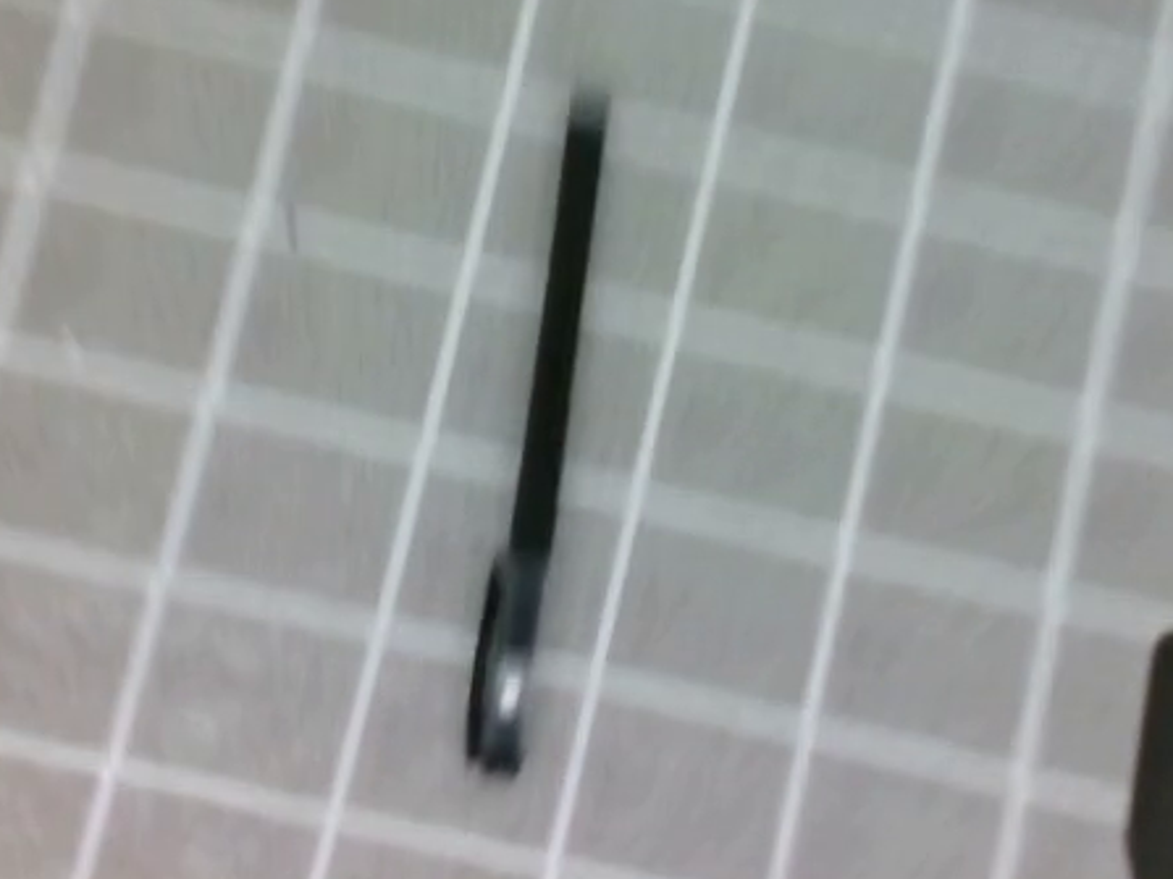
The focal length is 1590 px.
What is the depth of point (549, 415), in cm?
34.5
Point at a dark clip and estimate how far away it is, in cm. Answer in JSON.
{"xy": [518, 570], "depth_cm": 34.1}
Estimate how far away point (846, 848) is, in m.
0.342
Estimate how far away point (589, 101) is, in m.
0.353
